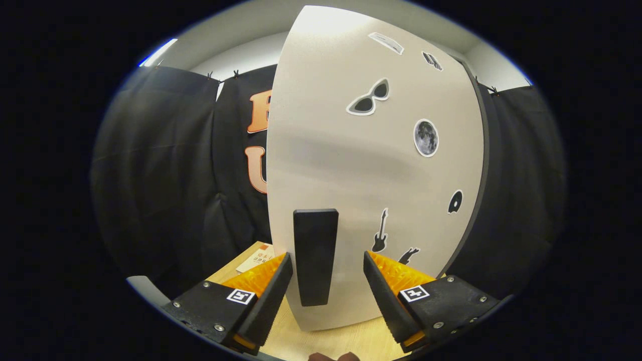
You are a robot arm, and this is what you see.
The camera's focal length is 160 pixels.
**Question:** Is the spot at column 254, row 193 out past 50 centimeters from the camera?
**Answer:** Yes

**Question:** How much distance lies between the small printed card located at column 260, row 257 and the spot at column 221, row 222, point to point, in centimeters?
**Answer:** ~48.7 centimeters

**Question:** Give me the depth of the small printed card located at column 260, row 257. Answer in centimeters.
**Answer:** ~61.7 centimeters

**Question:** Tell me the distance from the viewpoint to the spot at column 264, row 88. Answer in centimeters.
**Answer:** ~76.9 centimeters

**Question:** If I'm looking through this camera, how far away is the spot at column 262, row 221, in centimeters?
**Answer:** ~93.1 centimeters

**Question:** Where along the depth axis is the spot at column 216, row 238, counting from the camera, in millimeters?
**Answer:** ~853 millimeters

